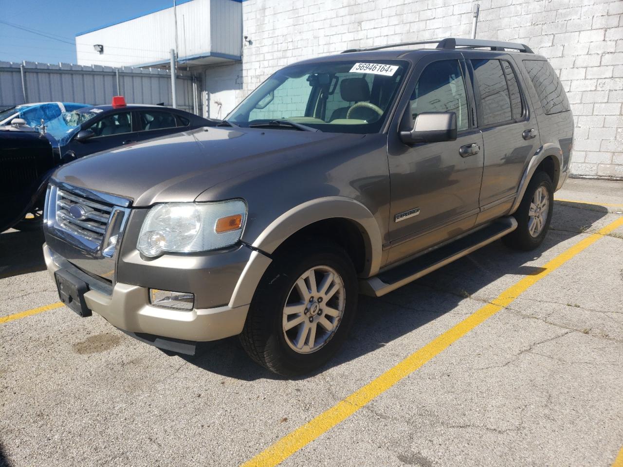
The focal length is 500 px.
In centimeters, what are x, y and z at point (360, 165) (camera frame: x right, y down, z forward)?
(30, -41, 300)

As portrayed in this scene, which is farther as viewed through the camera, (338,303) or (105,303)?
(338,303)

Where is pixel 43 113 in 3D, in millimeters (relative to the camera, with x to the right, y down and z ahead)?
(-5575, -2492, 10312)

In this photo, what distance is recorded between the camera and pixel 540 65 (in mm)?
5148

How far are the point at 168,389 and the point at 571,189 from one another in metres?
8.70

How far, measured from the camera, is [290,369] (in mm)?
2854

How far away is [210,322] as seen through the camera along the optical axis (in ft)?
7.95

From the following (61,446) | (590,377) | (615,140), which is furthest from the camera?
(615,140)

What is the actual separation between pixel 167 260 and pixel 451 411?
1.66 meters

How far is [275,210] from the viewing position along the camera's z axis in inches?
100

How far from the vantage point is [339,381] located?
9.63ft

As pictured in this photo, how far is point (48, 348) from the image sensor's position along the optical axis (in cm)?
334

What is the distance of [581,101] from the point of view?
10180 mm

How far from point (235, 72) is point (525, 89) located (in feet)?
48.9

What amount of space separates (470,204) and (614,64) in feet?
25.9

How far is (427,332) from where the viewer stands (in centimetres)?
355

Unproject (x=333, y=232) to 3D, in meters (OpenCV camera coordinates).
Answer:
(0.14, -0.01, 3.17)

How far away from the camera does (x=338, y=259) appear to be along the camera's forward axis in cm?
292

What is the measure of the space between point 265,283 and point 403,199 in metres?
1.19

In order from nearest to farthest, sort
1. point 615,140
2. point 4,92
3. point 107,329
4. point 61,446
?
point 61,446 → point 107,329 → point 615,140 → point 4,92

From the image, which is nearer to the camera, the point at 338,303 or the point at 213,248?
the point at 213,248

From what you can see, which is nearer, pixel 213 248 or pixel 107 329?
pixel 213 248

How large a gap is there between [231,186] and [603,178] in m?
10.2
